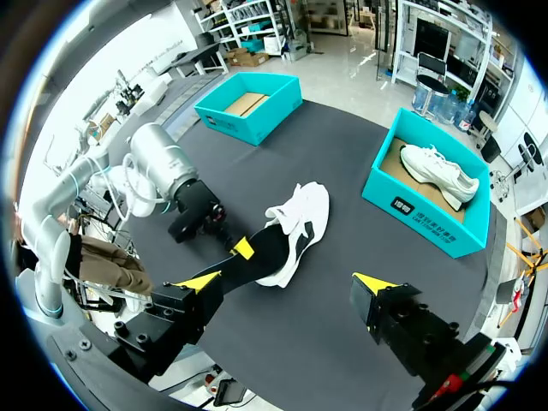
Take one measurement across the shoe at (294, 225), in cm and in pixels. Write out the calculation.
Real size ≈ 24.2 cm
Edges: (287, 284), (300, 186)
Size in the image = √((300 − 287)² + (284 − 186)²) = 99 px
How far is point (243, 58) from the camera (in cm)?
250.8
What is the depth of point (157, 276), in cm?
50.7
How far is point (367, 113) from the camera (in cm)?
161.6
